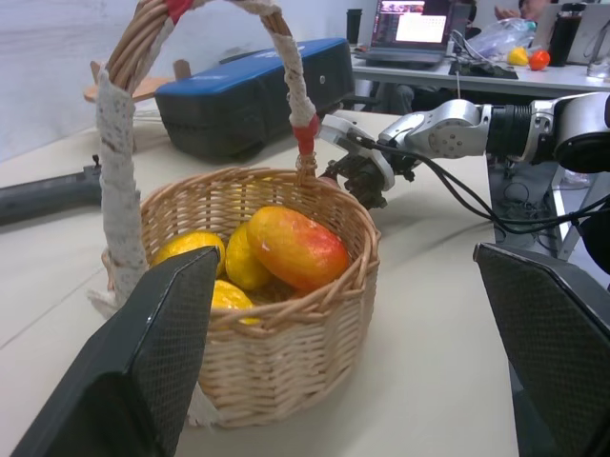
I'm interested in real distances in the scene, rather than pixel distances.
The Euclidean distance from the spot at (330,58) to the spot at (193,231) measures 47.9 cm.
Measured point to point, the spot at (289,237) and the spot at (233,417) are 12.6 cm apart.
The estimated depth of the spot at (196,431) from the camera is 24.7 cm.
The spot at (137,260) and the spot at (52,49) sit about 75.0 cm from each other.
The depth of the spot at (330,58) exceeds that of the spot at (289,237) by 37.8 cm.
